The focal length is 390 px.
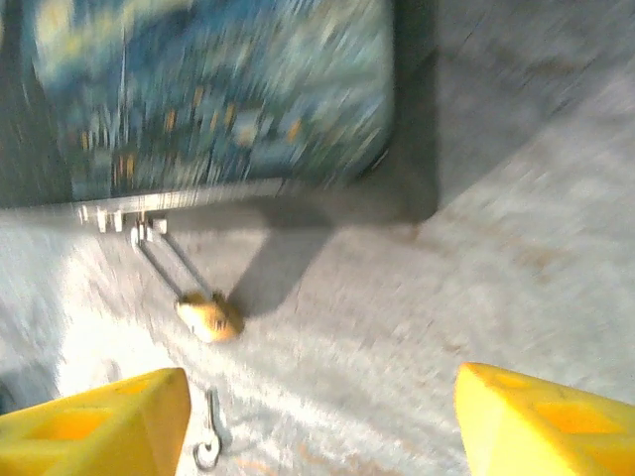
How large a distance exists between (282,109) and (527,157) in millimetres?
108

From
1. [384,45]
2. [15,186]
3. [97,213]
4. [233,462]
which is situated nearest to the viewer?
[384,45]

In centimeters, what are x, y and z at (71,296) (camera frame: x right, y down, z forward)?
(-18.1, 4.2, 28.1)

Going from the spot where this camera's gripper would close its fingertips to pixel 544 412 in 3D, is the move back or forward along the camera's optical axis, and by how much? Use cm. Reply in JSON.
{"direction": "back", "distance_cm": 2.3}

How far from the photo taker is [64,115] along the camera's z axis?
161 mm

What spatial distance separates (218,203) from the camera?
12.2 centimetres

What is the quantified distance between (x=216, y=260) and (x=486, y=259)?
5.66 inches

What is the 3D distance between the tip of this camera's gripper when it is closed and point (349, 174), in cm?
5.3

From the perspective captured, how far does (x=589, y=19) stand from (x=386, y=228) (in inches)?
4.59

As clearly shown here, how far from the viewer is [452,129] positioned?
17.3 cm

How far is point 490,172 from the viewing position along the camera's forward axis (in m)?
0.164

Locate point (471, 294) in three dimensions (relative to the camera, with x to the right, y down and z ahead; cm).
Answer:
(6.4, 2.3, 16.1)

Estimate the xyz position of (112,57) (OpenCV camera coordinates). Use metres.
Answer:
(-0.081, -0.071, 0.150)

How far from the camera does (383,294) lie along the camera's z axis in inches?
7.01

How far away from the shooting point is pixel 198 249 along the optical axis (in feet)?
0.760

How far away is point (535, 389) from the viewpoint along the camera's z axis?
76 mm

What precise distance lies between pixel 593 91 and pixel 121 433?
7.40 inches

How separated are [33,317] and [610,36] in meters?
0.395

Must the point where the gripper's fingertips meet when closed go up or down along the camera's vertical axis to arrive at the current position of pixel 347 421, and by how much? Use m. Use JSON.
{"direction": "down", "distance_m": 0.050}

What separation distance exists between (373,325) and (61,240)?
0.837ft

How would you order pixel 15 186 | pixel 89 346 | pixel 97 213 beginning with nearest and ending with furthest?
1. pixel 97 213
2. pixel 15 186
3. pixel 89 346

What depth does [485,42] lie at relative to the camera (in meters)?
0.171

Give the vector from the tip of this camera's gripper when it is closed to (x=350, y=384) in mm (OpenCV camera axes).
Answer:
(14, 33, 87)

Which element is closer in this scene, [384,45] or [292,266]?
[384,45]

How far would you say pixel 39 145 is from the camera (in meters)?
0.167

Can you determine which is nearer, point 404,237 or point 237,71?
point 237,71
